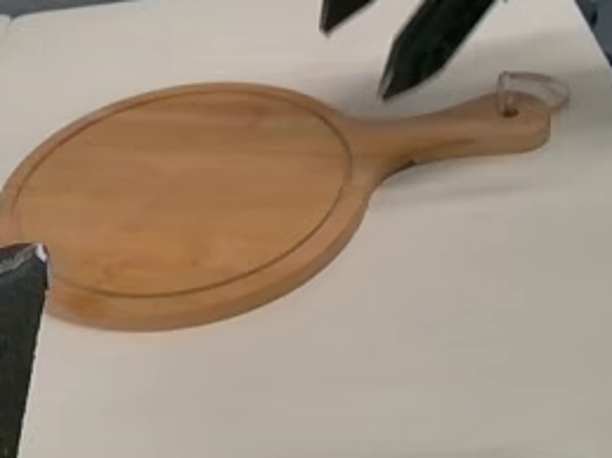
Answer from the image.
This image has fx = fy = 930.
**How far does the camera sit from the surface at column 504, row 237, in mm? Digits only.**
420

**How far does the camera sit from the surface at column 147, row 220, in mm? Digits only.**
446

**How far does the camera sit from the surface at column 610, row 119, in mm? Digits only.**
481

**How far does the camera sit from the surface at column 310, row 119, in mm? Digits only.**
503

